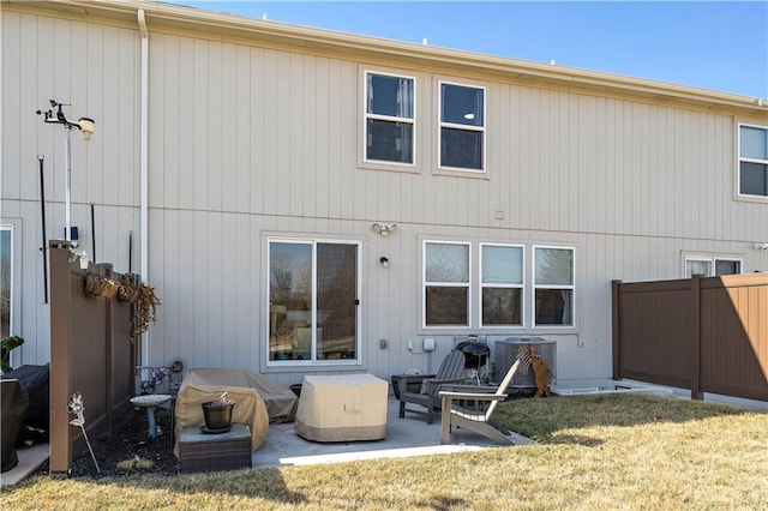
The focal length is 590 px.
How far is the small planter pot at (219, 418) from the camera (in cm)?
487.1
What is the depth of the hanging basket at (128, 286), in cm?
642.6
